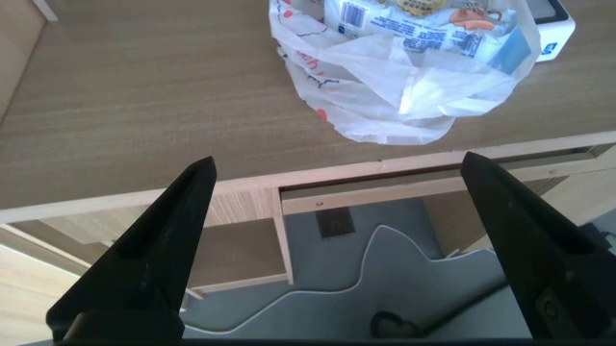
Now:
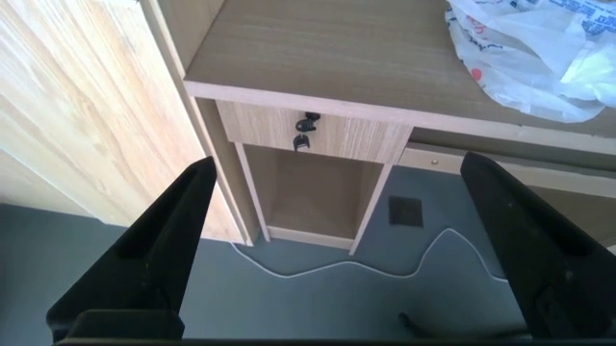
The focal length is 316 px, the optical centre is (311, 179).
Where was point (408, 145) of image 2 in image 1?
[283, 197]
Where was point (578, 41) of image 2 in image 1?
[403, 68]
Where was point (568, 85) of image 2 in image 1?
[408, 114]
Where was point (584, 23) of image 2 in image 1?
[410, 41]
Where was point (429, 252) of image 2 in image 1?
[367, 255]
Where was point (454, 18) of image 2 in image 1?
[286, 55]
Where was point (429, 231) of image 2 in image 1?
[362, 233]
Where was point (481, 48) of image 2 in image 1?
[320, 85]
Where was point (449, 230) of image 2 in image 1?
[381, 226]
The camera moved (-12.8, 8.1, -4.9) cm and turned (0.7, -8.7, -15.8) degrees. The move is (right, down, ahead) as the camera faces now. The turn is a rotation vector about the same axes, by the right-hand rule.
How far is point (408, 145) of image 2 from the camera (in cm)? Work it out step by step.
Match in image 1: (283, 197)
Lens distortion: small
Without the rotation = (283, 197) rotated by (-0.7, 8.7, 15.8) degrees = (326, 199)
Parallax in x = 326 - 408 = -82 px
Pixels from centre = 326 - 311 = 15 px
Depth = (focal length * move right - pixels from centre * move ahead) / parallax = (316 * (-12.8) - 15 * (-4.9)) / (-82) = (-4044.8 - (-73.5)) / (-82) = -3971.3 / (-82) = 48.4 cm
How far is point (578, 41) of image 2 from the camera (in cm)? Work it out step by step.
Match in image 1: (403, 68)
Lens distortion: small
Without the rotation = (403, 68) rotated by (-0.7, 8.7, 15.8) degrees = (486, 103)
Parallax in x = 486 - 578 = -92 px
Pixels from centre = 486 - 311 = 175 px
Depth = (focal length * move right - pixels from centre * move ahead) / parallax = (316 * (-12.8) - 175 * (-4.9)) / (-92) = (-4044.8 - (-857.5)) / (-92) = -3187.3 / (-92) = 34.6 cm
